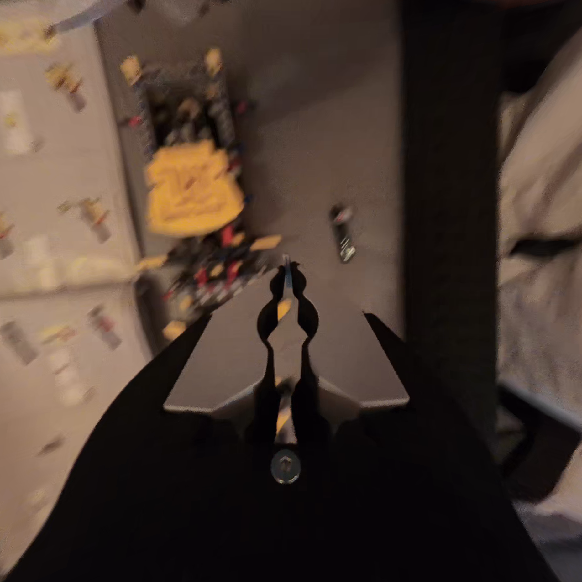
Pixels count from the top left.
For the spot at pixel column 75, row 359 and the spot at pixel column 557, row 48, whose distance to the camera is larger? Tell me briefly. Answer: It would be the spot at pixel column 557, row 48.
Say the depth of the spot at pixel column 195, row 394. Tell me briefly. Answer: About 6.7 cm.
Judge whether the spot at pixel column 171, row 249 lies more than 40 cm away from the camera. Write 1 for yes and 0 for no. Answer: 0
